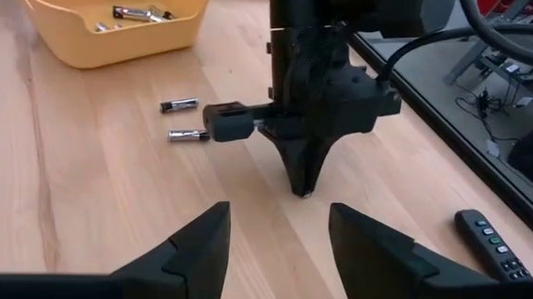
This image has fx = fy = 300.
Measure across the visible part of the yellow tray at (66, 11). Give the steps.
Actual size ≈ 17.6 cm
Edge pixels: (37, 28), (199, 28)
Size in pixels = 199 − 37 = 162 px
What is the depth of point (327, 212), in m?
0.301
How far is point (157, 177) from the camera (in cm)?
27.8
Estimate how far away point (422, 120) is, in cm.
45.2
